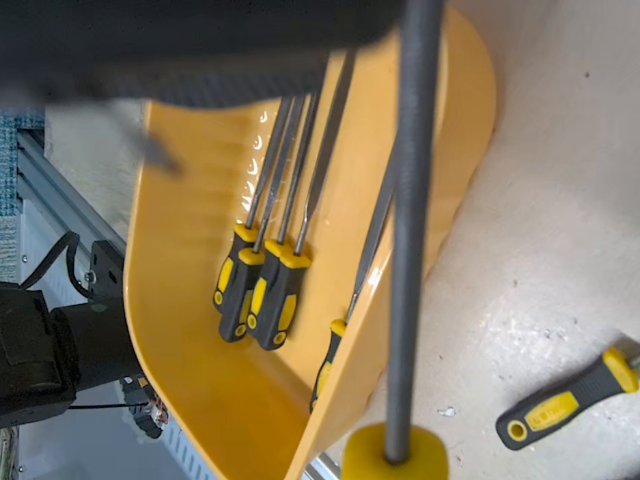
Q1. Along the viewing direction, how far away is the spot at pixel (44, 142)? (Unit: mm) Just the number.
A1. 558

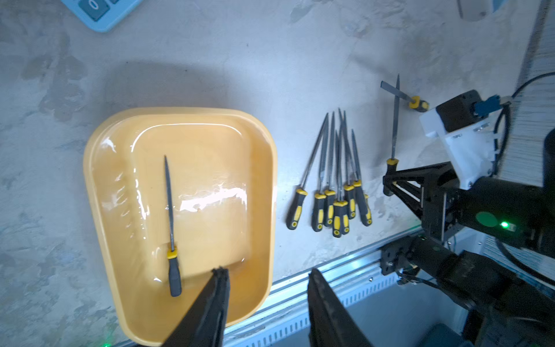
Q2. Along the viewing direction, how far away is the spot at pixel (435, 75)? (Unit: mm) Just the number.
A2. 345

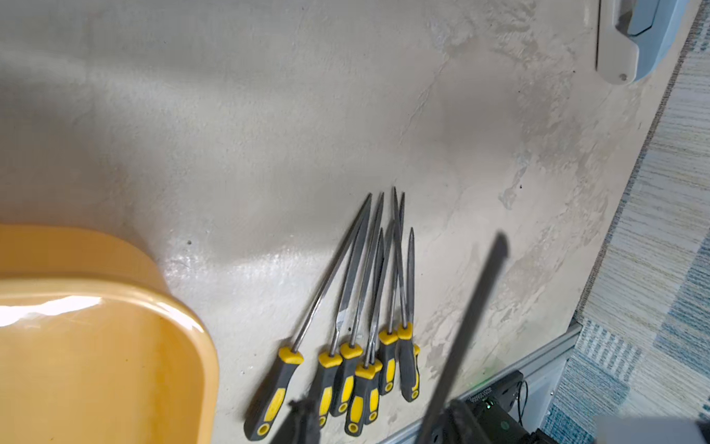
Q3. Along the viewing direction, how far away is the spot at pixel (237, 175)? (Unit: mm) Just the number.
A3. 186

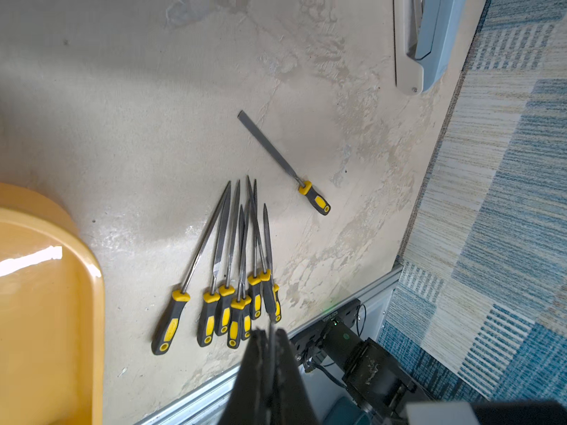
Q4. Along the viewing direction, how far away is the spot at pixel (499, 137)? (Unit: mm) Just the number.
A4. 512

